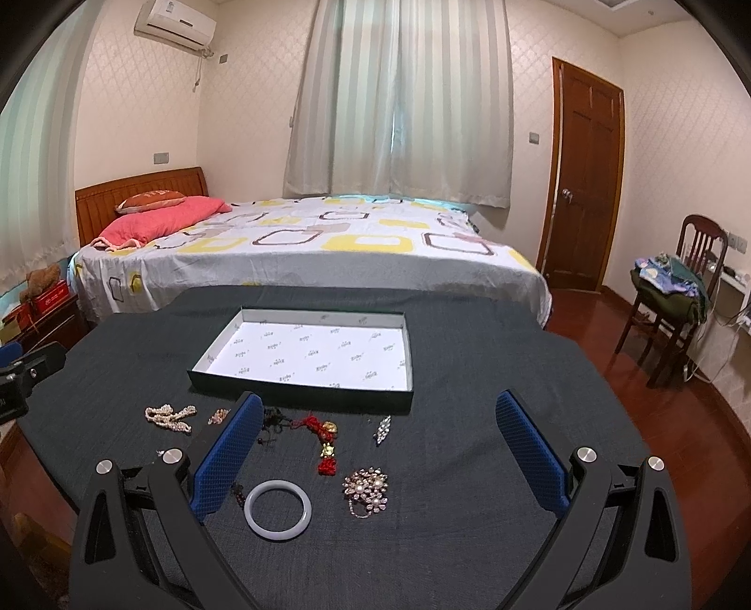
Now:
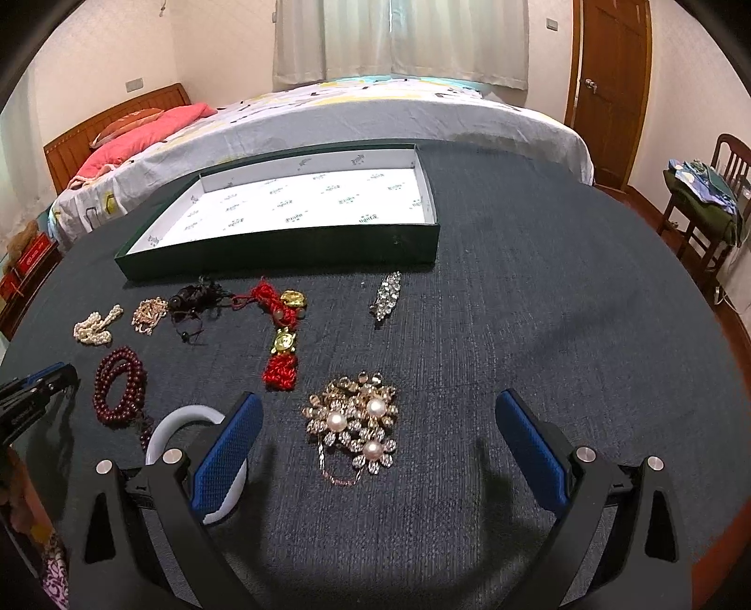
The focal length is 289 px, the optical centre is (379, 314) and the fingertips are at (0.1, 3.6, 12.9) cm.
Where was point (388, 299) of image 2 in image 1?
[383, 431]
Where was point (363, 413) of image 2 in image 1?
[371, 486]
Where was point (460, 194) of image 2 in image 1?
[431, 351]
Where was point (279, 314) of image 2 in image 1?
[323, 436]
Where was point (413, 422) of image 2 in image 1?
[395, 491]
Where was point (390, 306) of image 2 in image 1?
[384, 435]
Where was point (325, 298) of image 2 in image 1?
[348, 428]
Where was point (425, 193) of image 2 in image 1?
[407, 358]
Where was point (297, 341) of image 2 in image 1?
[335, 451]
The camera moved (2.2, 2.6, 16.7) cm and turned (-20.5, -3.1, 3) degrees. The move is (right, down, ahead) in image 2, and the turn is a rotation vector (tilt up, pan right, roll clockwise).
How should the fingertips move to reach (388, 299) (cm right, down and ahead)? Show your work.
Match in image 1: (383, 431)
Lens distortion: too large to triangulate
Estimated depth ~ 18.4 cm
Right of the camera = (x - centre x) * depth / focal length = (388 - 379) * 18.4 / 289 = 0.6 cm
Down from the camera = (y - centre y) * depth / focal length = (299 - 314) * 18.4 / 289 = -1.0 cm
From the fingertips = (right, down, depth) - fingertips = (0.6, -1.0, 18.4) - (0.1, 3.6, 12.9) = (0.5, -4.6, 5.5) cm
Would closing now pinch that exact spot? no
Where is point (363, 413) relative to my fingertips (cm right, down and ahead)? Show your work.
Match in image 1: (371, 486)
Lens distortion: too large to triangulate
Estimated depth ~ 13.1 cm
Right of the camera ~ -0.8 cm
Down from the camera ~ 4.7 cm
From the fingertips = (right, down, depth) - fingertips = (-0.8, 4.7, 13.1) - (0.1, 3.6, 12.9) = (-0.9, 1.1, 0.2) cm
Would closing now pinch that exact spot? maybe
